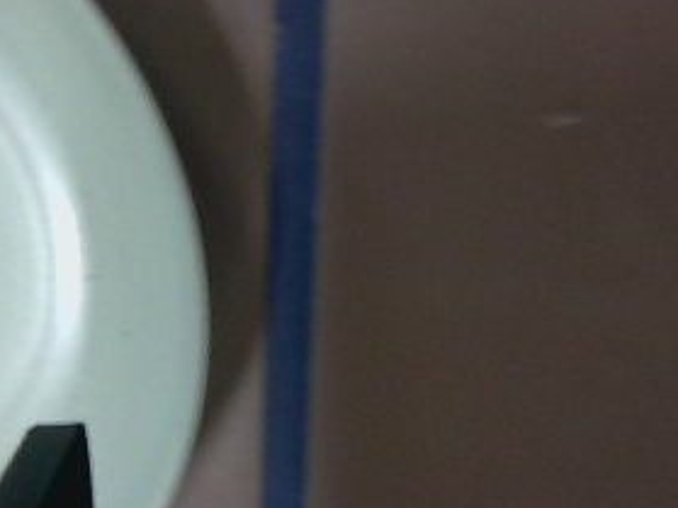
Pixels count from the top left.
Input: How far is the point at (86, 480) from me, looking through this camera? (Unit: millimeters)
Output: 144 mm
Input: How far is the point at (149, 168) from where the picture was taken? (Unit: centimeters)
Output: 21.0 cm
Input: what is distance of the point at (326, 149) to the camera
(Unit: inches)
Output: 8.5 in
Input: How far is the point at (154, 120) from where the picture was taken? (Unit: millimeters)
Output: 205 mm
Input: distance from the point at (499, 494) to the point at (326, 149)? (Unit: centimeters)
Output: 8.2 cm
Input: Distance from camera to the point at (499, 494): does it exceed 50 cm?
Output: no
